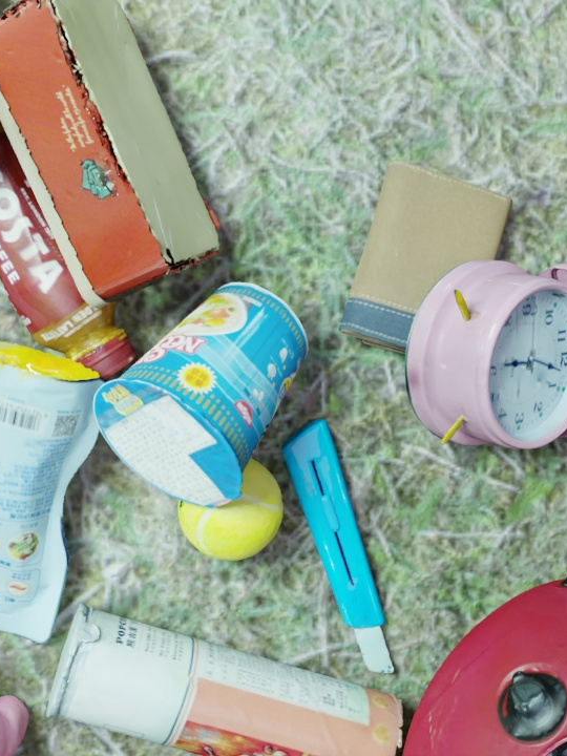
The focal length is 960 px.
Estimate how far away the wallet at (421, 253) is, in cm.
61.6
